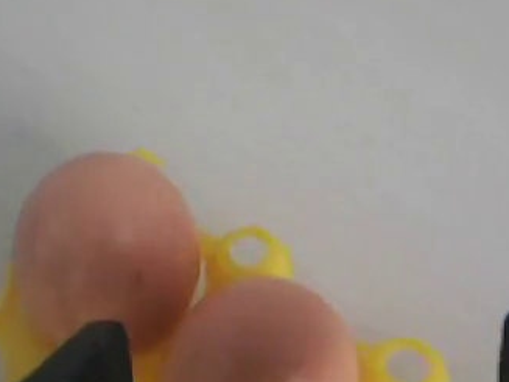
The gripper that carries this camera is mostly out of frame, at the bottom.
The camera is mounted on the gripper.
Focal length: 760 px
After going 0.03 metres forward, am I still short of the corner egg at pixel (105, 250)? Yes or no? Yes.
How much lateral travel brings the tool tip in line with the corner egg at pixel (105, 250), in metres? Left 0.044 metres.
